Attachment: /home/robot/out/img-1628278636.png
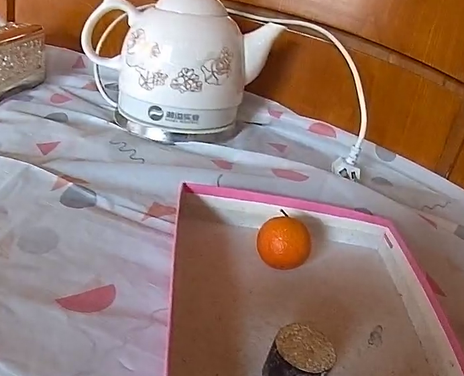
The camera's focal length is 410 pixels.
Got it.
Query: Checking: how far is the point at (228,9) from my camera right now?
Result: about 0.556m
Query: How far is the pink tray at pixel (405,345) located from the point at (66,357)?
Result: about 0.225m
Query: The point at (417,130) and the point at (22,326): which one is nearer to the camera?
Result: the point at (22,326)
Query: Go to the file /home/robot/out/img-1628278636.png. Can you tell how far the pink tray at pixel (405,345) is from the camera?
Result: about 0.259m
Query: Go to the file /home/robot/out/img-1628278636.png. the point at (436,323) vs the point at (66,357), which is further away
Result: the point at (436,323)
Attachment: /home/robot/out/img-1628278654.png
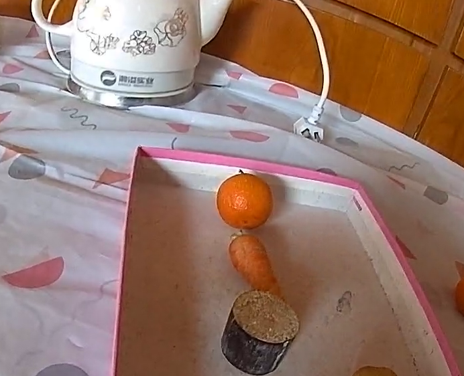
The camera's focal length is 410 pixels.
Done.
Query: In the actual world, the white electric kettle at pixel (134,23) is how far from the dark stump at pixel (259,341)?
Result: about 0.339m
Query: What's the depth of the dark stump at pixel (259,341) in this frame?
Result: about 0.181m
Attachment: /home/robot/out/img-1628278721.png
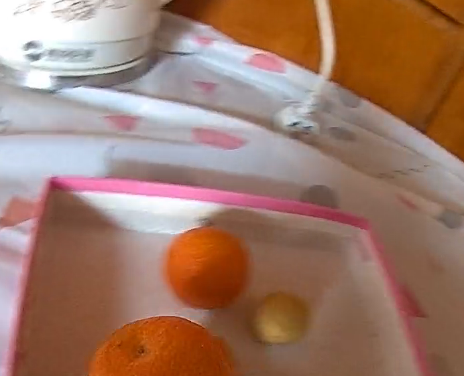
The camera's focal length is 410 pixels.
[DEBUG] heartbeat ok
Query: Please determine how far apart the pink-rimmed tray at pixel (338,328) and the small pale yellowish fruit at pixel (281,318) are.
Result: about 0.050m
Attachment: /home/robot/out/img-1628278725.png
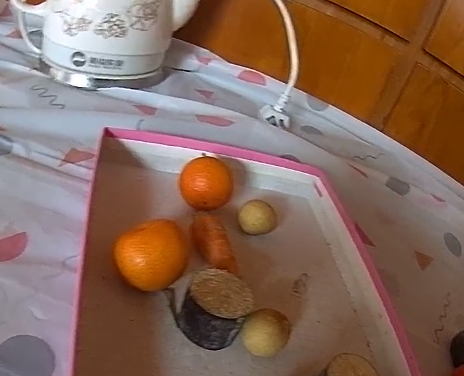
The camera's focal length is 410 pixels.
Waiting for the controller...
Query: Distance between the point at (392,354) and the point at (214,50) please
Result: about 0.456m
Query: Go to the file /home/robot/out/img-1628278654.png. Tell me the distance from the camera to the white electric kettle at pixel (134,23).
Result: about 0.393m
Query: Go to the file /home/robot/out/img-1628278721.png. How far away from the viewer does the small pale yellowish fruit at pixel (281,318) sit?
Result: about 0.180m
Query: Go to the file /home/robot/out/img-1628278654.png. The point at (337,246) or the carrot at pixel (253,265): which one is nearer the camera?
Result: the carrot at pixel (253,265)
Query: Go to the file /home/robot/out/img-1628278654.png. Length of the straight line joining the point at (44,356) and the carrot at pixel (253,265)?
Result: about 0.129m
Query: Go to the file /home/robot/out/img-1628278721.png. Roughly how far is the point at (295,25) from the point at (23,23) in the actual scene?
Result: about 0.264m
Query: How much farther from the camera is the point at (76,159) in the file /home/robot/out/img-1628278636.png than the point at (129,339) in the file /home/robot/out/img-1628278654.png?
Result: 0.193m
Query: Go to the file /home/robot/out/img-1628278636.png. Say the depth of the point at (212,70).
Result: about 0.437m
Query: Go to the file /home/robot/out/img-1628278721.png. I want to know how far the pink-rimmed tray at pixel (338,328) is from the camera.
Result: about 0.211m
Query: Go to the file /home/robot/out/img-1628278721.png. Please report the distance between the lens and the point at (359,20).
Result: about 0.392m
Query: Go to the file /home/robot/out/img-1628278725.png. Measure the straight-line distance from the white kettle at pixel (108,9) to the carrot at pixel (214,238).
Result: about 0.280m
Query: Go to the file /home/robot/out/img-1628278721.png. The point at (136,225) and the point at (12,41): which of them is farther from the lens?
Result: the point at (12,41)
